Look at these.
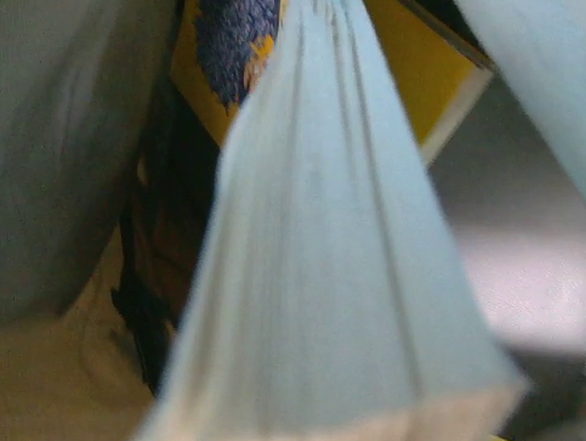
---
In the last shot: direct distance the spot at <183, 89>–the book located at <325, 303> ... 31 centimeters
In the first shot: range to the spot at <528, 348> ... 18 centimeters
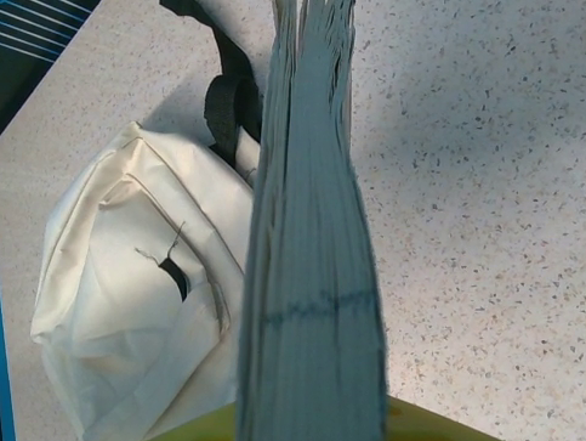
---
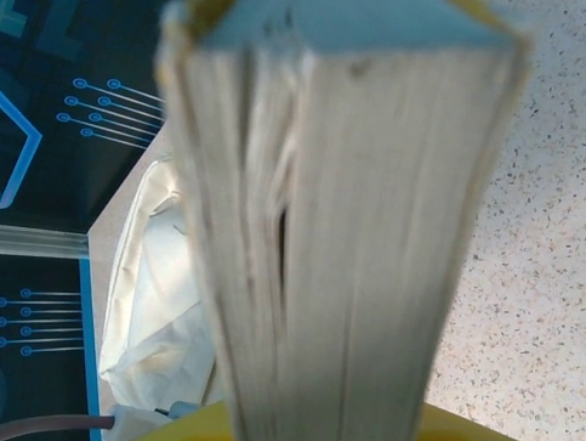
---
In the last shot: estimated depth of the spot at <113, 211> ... 86 centimeters
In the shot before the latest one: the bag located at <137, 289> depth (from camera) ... 41 centimeters
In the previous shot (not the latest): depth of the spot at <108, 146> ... 42 centimeters
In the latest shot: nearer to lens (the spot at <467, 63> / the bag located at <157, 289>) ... the spot at <467, 63>
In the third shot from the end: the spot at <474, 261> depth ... 18 centimeters
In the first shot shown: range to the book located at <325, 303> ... 6 centimeters
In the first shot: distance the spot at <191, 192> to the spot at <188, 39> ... 11 centimeters
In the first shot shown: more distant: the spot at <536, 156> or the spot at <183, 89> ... the spot at <183, 89>
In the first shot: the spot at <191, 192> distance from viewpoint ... 36 centimeters
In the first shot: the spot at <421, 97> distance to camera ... 18 centimeters
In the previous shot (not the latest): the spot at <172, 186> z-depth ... 41 centimeters
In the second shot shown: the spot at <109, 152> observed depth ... 42 centimeters
